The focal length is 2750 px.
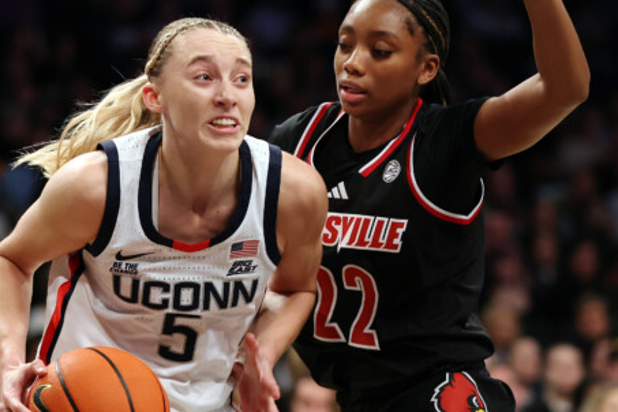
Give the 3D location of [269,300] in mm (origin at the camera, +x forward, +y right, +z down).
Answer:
(8103, -117, 279)

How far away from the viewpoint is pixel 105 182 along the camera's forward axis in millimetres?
7318

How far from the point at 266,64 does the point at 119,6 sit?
1.43 meters

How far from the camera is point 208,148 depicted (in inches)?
290

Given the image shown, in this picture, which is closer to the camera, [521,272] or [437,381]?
[437,381]

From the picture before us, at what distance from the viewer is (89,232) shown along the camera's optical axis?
288 inches

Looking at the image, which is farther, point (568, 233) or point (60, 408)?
point (568, 233)

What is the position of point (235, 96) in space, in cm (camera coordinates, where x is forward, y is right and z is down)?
(732, -20, -29)

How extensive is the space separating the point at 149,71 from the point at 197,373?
0.86 metres

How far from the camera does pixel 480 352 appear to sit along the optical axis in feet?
27.7

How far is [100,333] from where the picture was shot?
7578 mm

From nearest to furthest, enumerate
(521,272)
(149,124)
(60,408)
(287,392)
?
1. (60,408)
2. (149,124)
3. (287,392)
4. (521,272)

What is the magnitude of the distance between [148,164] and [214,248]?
29 cm

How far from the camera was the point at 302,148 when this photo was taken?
877cm

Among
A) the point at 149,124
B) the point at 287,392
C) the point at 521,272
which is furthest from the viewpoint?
the point at 521,272

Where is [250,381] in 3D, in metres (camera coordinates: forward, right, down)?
(7.04, -0.15, 0.45)

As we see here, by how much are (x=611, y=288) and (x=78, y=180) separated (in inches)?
554

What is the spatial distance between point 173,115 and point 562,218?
1466 centimetres

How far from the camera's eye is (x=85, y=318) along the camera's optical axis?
24.9 feet

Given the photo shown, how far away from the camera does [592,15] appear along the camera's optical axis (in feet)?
87.4

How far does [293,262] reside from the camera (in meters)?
7.73

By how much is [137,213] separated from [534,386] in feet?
34.0

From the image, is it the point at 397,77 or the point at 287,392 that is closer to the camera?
the point at 397,77
